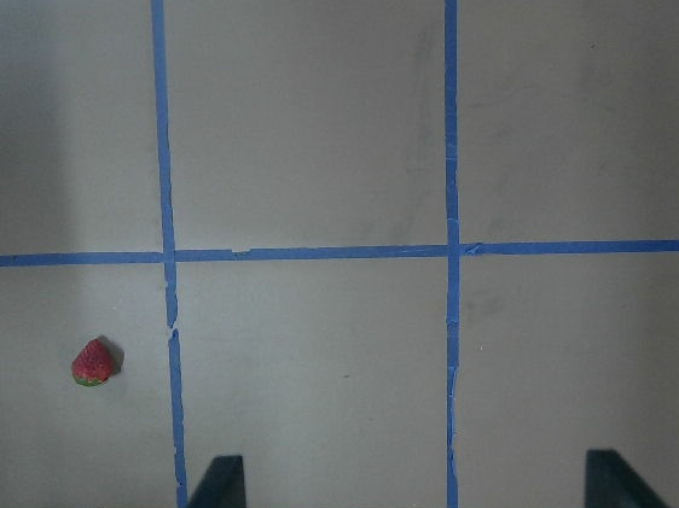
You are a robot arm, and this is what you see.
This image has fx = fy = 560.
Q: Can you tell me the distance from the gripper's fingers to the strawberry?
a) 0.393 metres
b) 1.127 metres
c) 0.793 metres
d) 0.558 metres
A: a
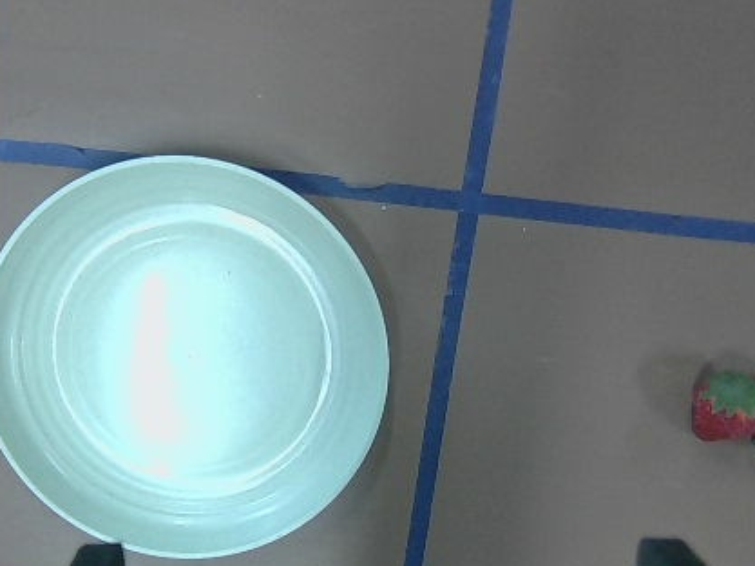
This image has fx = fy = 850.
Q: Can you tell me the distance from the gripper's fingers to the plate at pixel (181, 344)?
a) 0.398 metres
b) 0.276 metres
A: b
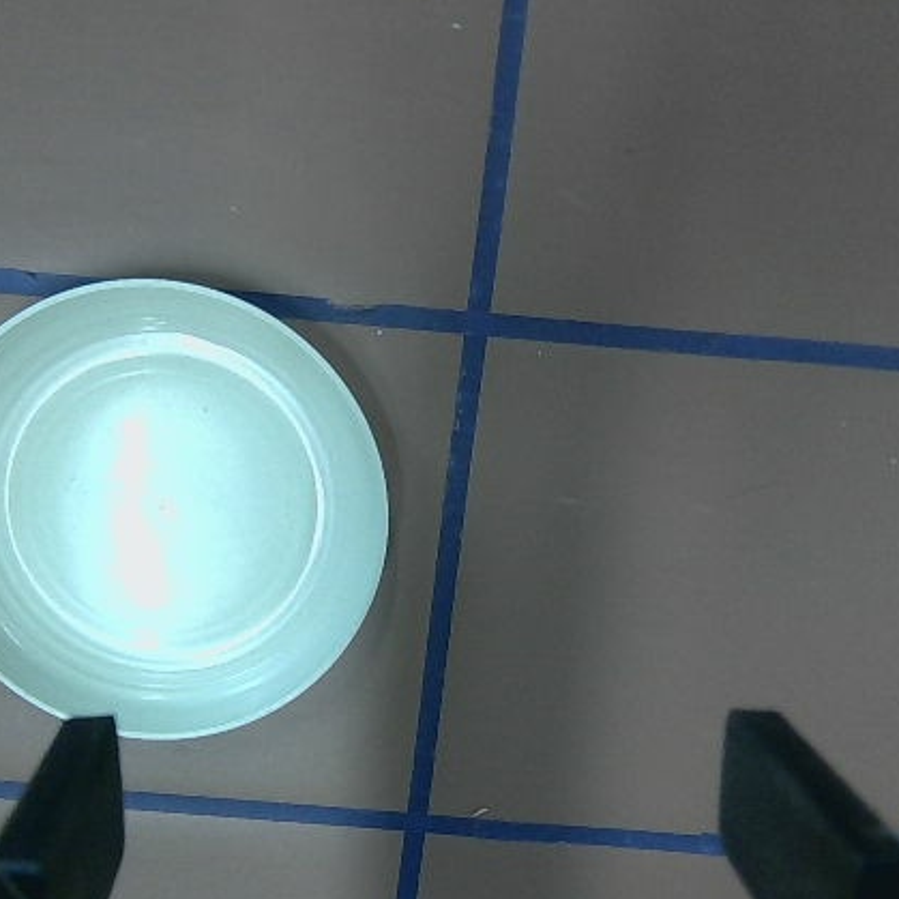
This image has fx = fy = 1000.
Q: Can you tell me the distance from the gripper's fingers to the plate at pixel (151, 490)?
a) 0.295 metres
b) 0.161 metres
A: a
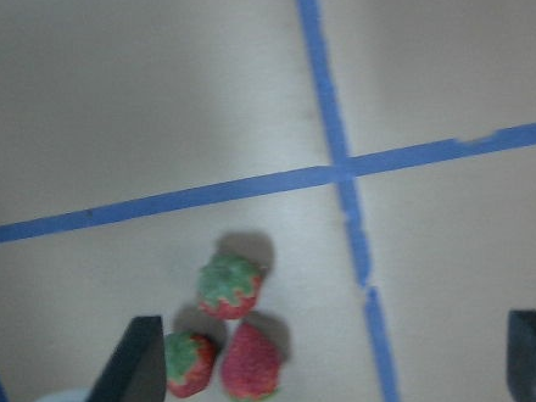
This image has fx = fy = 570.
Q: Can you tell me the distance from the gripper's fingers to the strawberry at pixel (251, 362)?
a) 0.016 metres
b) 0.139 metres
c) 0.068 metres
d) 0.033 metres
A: b
